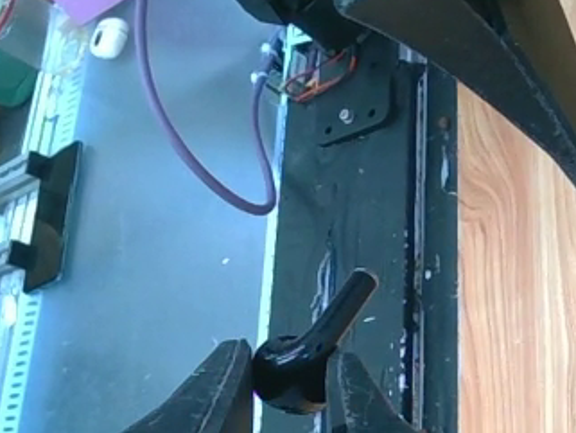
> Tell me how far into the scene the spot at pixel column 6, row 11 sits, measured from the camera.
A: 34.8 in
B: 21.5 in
A: 34.8 in
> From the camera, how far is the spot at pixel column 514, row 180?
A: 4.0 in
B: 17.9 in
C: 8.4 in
B: 17.9 in
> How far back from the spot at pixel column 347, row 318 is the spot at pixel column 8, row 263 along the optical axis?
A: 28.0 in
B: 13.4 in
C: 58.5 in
A: 28.0 in
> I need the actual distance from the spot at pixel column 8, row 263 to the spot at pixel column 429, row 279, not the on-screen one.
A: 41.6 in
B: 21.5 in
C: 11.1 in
B: 21.5 in
